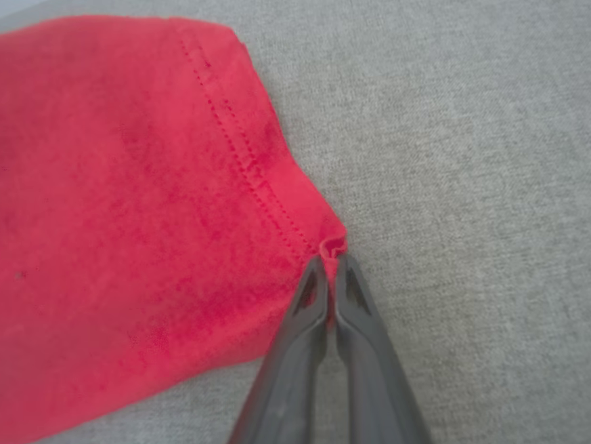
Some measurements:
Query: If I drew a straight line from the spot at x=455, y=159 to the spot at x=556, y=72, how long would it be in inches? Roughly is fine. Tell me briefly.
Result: Estimated: 2 in.
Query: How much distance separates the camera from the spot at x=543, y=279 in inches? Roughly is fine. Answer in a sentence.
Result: It's roughly 3 in from the lens.
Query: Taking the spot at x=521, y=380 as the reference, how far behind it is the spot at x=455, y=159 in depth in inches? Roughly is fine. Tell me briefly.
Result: About 1 in.
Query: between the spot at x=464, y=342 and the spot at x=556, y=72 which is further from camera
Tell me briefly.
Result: The spot at x=556, y=72, by depth.
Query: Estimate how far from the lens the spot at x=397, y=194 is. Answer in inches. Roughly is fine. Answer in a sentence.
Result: Its depth is about 3 in.
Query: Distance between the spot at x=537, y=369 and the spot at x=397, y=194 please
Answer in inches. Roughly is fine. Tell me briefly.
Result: Just about 2 in.
